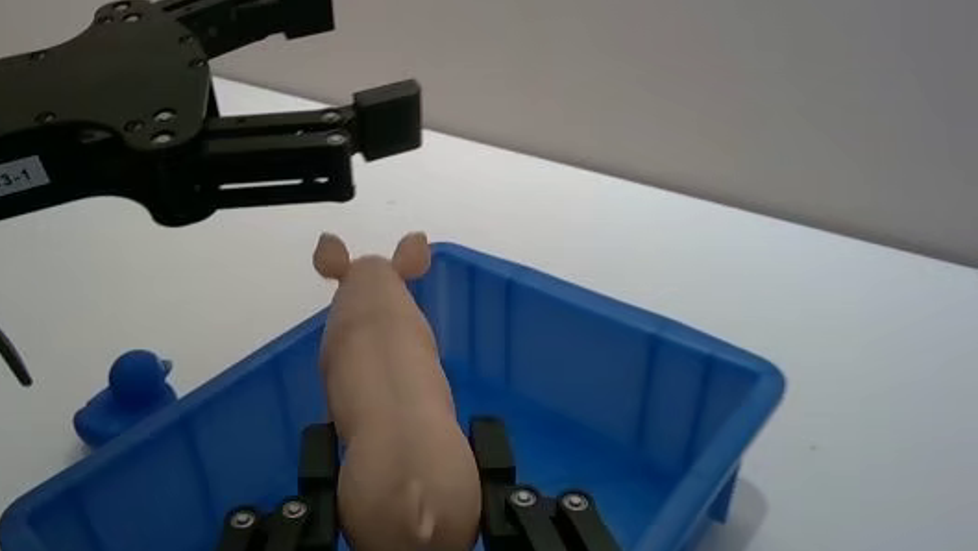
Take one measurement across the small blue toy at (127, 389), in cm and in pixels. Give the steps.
Actual size ≈ 5.3 cm
Opposite edges: (74, 423), (170, 364)
Size in the image = sqrt((170 - 74)^2 + (423 - 364)^2) = 113 px
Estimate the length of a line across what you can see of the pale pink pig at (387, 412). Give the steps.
Actual size ≈ 2.7 cm
Opposite edges: (332, 419), (453, 405)
Size in the image = sqrt((453 - 332)^2 + (419 - 405)^2) = 122 px
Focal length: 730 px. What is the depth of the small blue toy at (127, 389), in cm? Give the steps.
Depth = focal length * actual size / size in the image = 730 * 5.3 / 113 = 34.2 cm
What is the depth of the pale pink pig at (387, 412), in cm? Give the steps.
Depth = focal length * actual size / size in the image = 730 * 2.7 / 122 = 16.2 cm
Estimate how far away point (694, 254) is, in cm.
48.8
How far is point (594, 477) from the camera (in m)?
0.327
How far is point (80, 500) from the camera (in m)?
0.255
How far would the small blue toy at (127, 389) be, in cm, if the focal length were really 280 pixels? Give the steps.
Depth = focal length * actual size / size in the image = 280 * 5.3 / 113 = 13.1 cm
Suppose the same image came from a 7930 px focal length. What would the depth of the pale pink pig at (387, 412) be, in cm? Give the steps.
Depth = focal length * actual size / size in the image = 7930 * 2.7 / 122 = 175.5 cm
